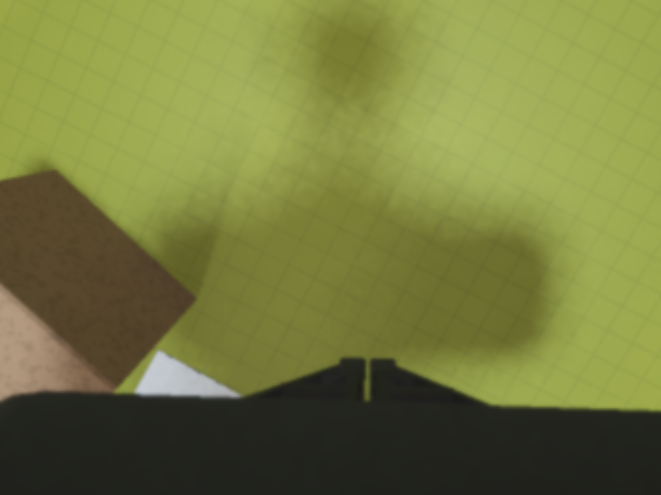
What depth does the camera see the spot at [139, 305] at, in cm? 15.6
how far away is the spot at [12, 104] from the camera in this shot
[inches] 6.7
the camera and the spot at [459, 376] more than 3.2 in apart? Yep.
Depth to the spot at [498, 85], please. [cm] 15.6
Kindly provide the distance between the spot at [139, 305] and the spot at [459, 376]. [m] 0.111
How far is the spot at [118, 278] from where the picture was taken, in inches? 6.2
